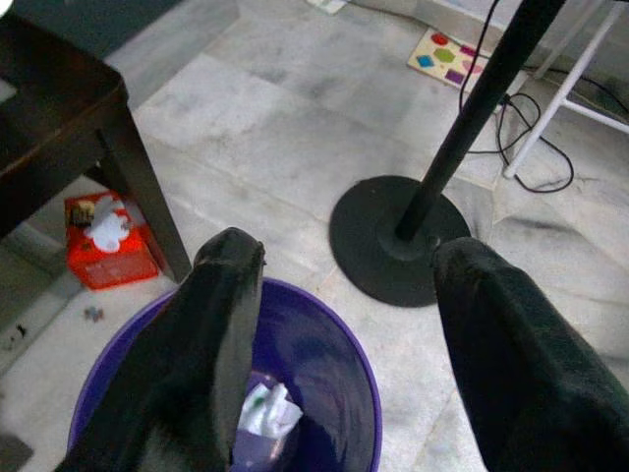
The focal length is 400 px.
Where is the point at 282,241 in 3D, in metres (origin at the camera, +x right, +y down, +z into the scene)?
(-0.060, 0.015, 0.775)

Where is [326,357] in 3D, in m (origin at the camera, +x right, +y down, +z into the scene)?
(0.016, 0.147, 0.474)

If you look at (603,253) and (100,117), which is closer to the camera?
(100,117)

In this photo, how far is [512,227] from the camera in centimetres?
84.5

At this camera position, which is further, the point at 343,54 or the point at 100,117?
the point at 343,54

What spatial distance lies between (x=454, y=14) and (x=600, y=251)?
0.701 meters

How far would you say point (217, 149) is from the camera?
84.9 centimetres

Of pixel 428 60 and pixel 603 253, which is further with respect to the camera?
pixel 428 60

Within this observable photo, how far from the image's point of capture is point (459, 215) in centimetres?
82.3

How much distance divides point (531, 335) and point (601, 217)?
1.024 m

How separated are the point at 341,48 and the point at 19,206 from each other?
900mm

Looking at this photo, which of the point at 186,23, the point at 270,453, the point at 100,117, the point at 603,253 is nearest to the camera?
the point at 100,117

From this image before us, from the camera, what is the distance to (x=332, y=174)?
0.856m

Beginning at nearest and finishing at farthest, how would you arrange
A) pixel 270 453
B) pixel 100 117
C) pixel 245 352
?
pixel 245 352 → pixel 100 117 → pixel 270 453

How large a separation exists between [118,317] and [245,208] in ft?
0.973

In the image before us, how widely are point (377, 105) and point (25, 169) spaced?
2.617 ft

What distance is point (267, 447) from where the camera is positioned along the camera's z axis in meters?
0.590

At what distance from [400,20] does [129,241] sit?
3.131ft

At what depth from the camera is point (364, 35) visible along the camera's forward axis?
1.069m

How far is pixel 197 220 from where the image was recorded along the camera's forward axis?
2.534ft

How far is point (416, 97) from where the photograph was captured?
986mm

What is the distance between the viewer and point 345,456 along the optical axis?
0.436 m

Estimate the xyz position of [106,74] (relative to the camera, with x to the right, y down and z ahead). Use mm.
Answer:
(-178, -137, 343)
